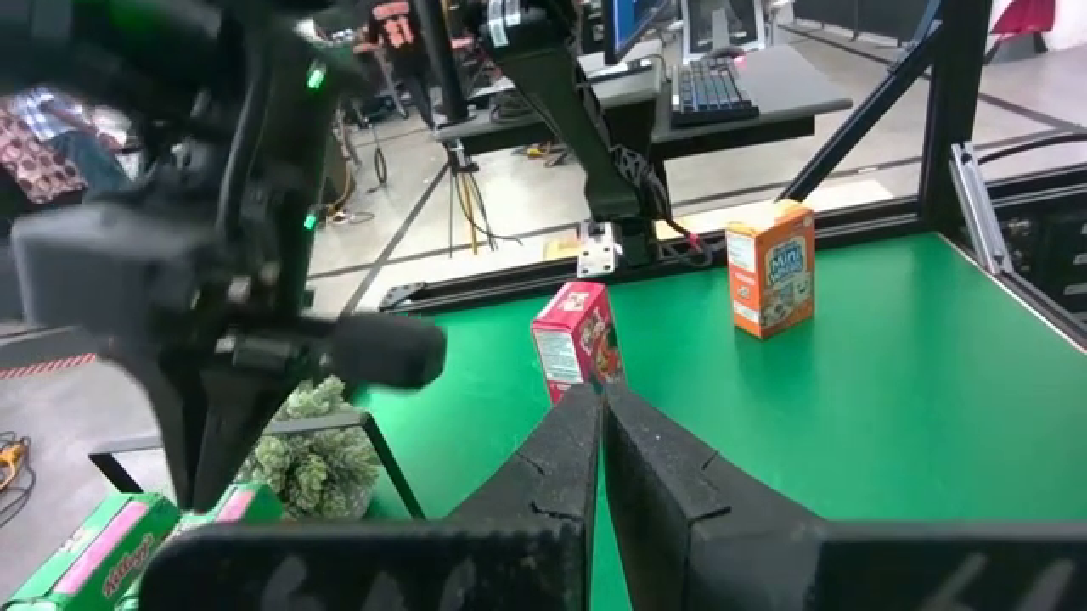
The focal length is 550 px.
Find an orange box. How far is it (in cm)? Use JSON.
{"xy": [771, 238], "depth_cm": 51.8}
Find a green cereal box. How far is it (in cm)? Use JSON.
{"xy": [80, 582], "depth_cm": 27.9}
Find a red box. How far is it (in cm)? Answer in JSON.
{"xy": [574, 338], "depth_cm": 45.9}
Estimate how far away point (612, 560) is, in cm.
40.0
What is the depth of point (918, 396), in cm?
46.1
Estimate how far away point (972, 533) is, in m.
0.04
